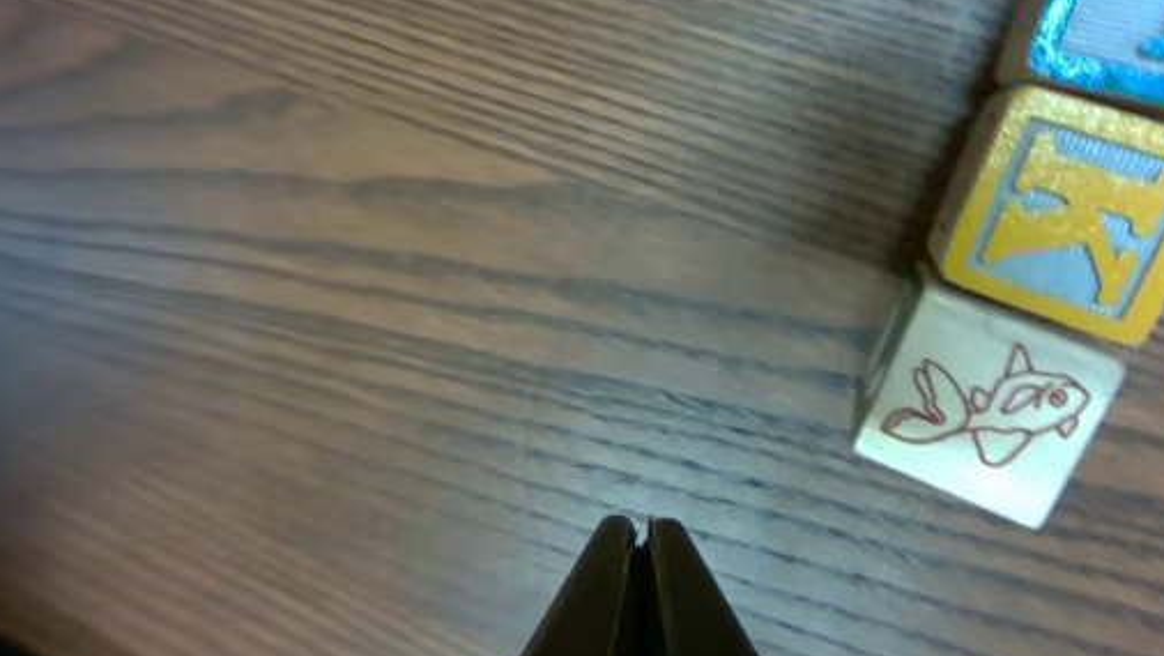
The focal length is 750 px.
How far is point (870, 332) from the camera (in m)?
0.145
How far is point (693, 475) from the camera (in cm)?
16.2
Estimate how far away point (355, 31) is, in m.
0.165
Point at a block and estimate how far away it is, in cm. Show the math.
Location: (1086, 194)
Opposite edges: (1042, 314), (1117, 109)
Apparent size = √((1117 - 1042)² + (314 - 109)²) = 218 px
Real size ≈ 3.0 cm
Distance from the camera = focal length × real size / apparent size = 750 × 3.0 / 218 = 10.3 cm
